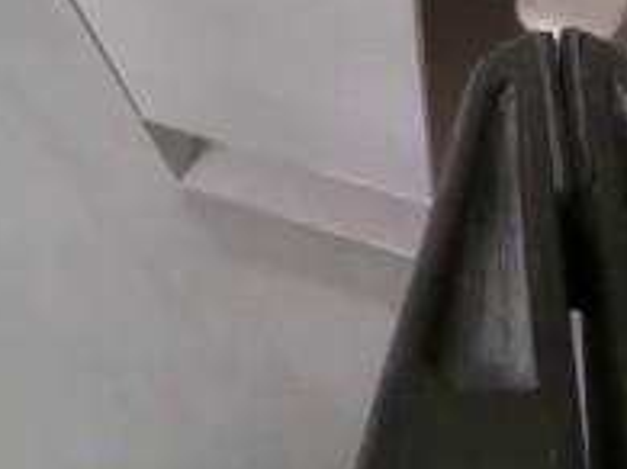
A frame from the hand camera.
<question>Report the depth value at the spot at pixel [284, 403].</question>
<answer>~105.6 centimetres</answer>
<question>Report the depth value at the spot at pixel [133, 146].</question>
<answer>~115.7 centimetres</answer>
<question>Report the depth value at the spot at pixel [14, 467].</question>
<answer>~108.9 centimetres</answer>
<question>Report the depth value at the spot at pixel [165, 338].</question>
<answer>~109.5 centimetres</answer>
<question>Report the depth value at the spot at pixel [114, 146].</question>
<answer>~116.2 centimetres</answer>
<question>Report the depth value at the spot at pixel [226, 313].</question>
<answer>~109.0 centimetres</answer>
